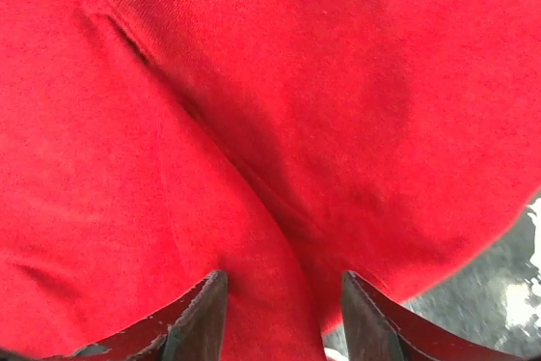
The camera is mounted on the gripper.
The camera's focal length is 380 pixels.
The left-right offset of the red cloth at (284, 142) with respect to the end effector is 0.001 m right.
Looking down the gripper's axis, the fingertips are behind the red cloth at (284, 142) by 0.046 m.
